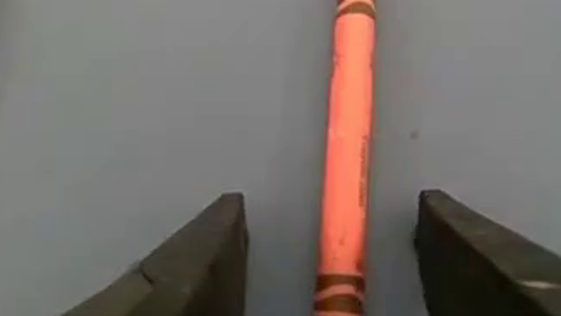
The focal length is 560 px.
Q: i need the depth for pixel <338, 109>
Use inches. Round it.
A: Roughly 4 inches.
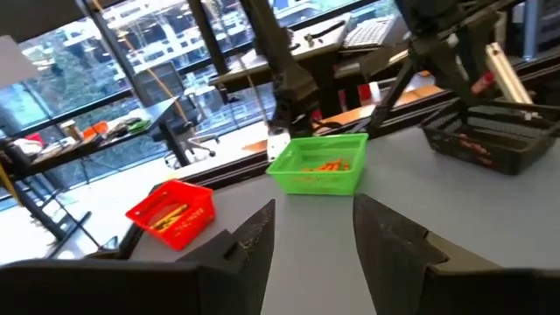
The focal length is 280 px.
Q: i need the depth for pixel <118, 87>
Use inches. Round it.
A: Roughly 120 inches.
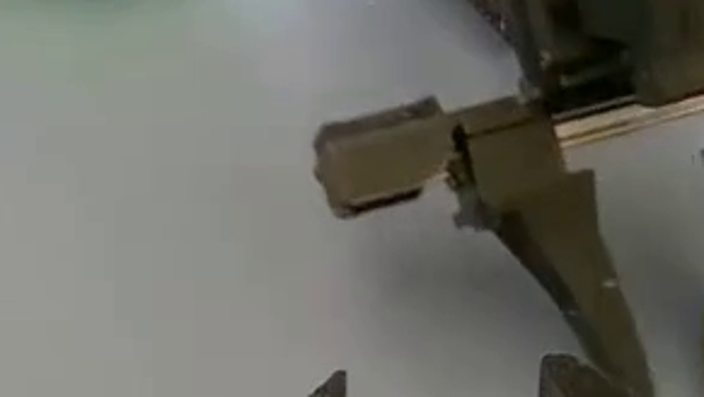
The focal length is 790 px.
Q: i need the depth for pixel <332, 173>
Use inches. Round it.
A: Roughly 8 inches.
